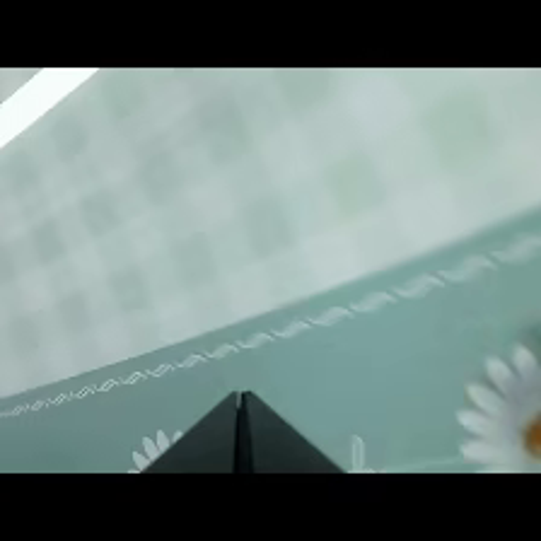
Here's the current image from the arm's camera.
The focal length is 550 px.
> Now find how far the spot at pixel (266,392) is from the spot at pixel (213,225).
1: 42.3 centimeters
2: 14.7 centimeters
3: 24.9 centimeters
2
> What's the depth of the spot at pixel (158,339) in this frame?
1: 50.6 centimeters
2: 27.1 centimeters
1
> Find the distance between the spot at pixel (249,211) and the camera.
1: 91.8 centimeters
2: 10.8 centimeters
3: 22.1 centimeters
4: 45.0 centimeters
4
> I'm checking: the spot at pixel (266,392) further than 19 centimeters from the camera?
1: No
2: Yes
2
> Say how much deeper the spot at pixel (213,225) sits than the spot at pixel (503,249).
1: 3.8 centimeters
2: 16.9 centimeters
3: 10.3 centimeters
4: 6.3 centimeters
3
